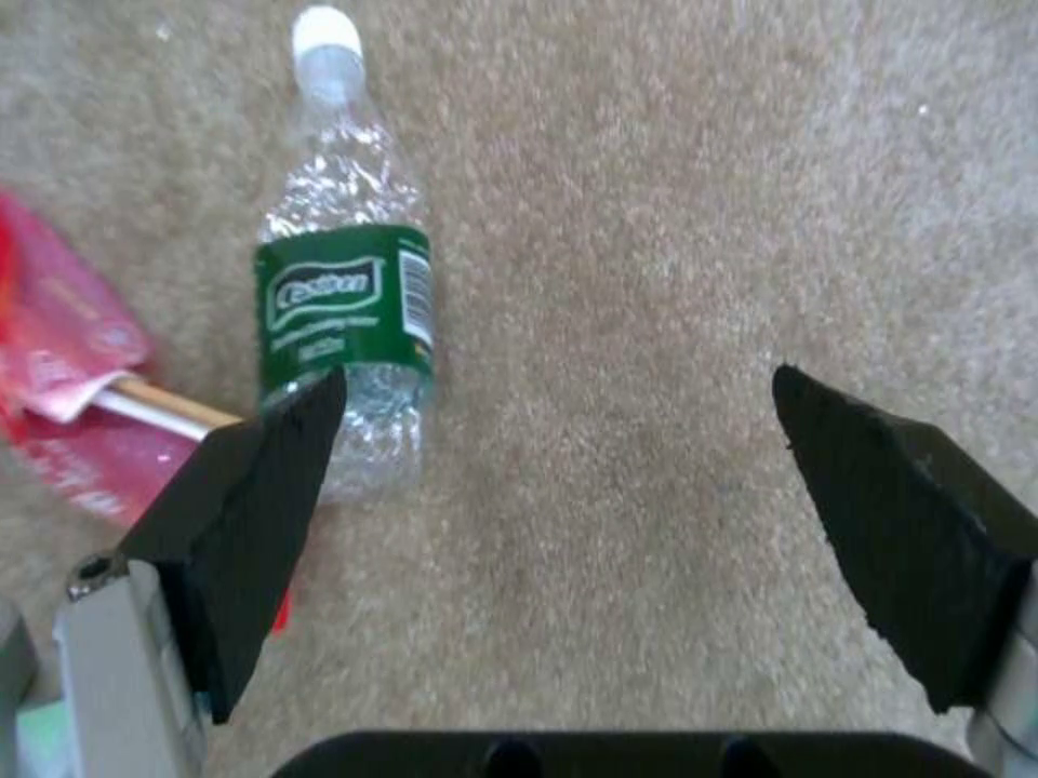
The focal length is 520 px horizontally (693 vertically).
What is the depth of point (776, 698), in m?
0.205
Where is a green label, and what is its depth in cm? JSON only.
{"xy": [344, 295], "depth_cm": 19.8}
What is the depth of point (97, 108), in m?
0.267
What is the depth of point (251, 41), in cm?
27.9
